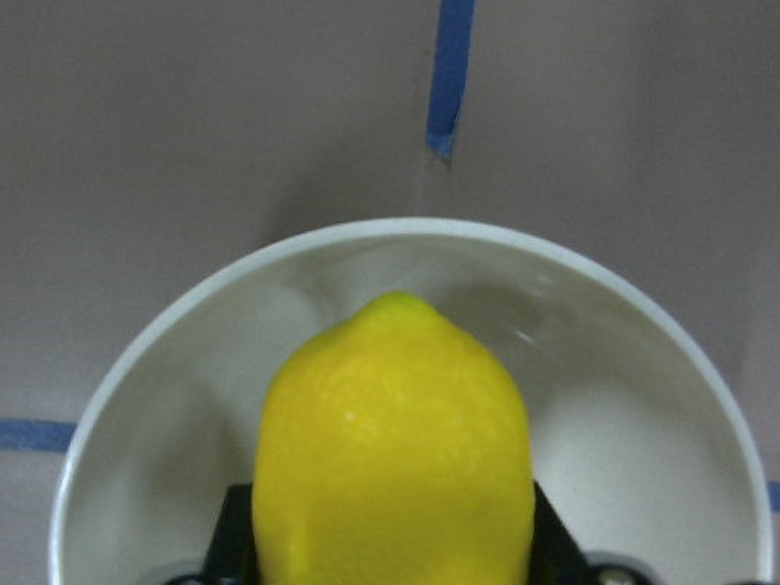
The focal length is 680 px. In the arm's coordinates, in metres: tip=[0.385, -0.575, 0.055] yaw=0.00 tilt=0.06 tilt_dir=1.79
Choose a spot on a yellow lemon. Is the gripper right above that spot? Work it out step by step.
Yellow lemon: pixel (396, 478)
Going straight down, the gripper lands at: (380, 519)
Error right in the image ≈ 0.001 m
Error up in the image ≈ 0.023 m
Image right, in the arm's axes = (cos(yaw), sin(yaw)) = (cos(0.00), sin(0.00)) = (1.000, 0.000)
Image up, in the arm's axes = (-sin(yaw), cos(yaw)) = (0.000, 1.000)
Move = error right × image right + error up × image up = 0.001 × (1.000, 0.000) + 0.023 × (0.000, 1.000) = (0.001, 0.023) m
Target = tip + move = (0.385, -0.575) + (0.001, 0.023) = (0.386, -0.552) m
Distance to move = √(0.001² + 0.023²) = 0.023 m
Lined up (within 0.02 m)? 0.023 ≥ 0.02, so no
